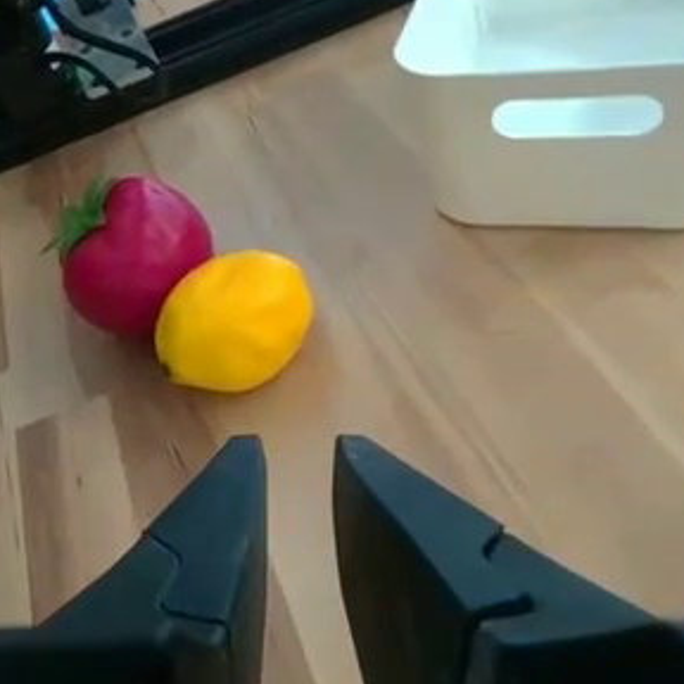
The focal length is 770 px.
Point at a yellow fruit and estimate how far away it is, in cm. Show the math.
Location: (238, 309)
Opposite edges: (160, 321), (309, 321)
Size in pixels = 309 − 160 = 149 px
Actual size ≈ 5.9 cm
Depth = focal length × actual size / size in pixels = 770 × 5.9 / 149 = 30.5 cm
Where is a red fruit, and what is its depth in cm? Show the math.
Location: (134, 236)
Opposite edges: (76, 313), (171, 188)
Size in pixels = √((171 − 76)² + (313 − 188)²) = 157 px
Actual size ≈ 6.6 cm
Depth = focal length × actual size / size in pixels = 770 × 6.6 / 157 = 32.4 cm
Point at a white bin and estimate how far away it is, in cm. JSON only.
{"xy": [644, 134], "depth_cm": 27.6}
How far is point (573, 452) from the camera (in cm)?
25.9
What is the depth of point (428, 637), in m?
0.069
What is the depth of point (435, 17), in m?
0.335
